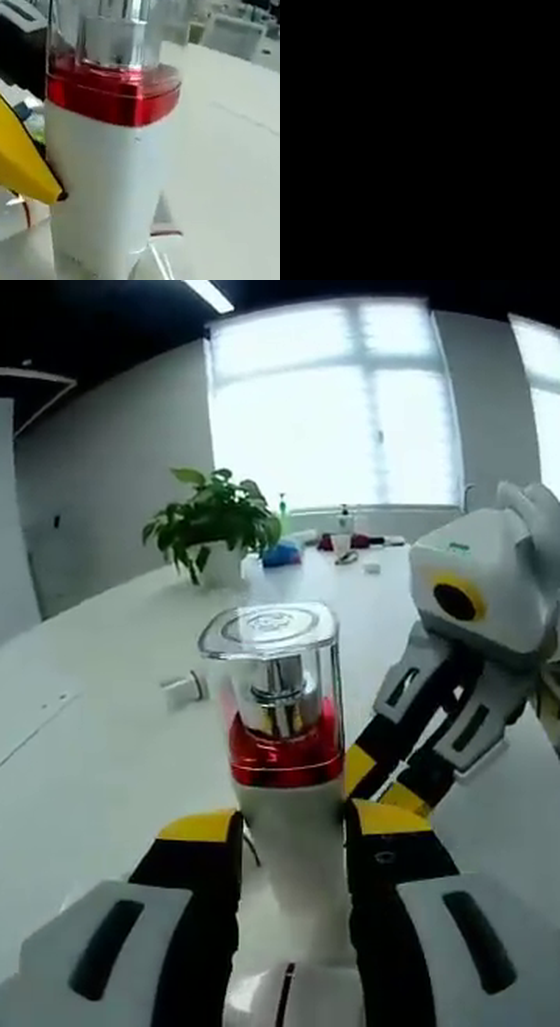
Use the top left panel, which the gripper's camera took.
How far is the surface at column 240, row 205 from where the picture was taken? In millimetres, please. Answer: Roughly 242mm from the viewpoint.
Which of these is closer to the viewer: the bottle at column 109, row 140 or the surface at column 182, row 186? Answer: The bottle at column 109, row 140 is closer to the camera.
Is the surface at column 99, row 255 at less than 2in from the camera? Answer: no
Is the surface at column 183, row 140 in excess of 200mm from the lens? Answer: yes
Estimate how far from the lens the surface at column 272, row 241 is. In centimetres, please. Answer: Looks like 20.6cm.
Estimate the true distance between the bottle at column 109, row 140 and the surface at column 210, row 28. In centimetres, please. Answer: My estimate is 175.2cm.
